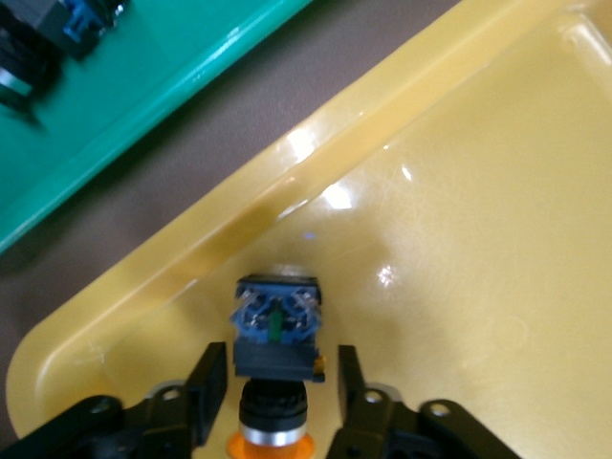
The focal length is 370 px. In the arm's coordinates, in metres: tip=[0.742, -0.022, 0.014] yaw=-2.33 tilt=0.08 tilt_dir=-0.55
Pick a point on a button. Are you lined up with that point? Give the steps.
Button: at (275, 326)
Spot straight below the gripper: (284, 365)
Gap right in the image ≈ -0.001 m
Gap up in the image ≈ 0.024 m
Image right, in the arm's axes = (cos(yaw), sin(yaw)) = (cos(-2.33), sin(-2.33)) = (-0.688, -0.725)
Image up, in the arm's axes = (-sin(yaw), cos(yaw)) = (0.725, -0.688)
Move = gap right × image right + gap up × image up = -0.001 × (-0.688, -0.725) + 0.024 × (0.725, -0.688) = (0.018, -0.016) m
New position = tip + move = (0.742, -0.022) + (0.018, -0.016) = (0.760, -0.038) m
Length of the move = √(0.018² + (-0.016)²) = 0.024 m
Lined up (within 0.02 m)? 0.024 ≥ 0.02, so no
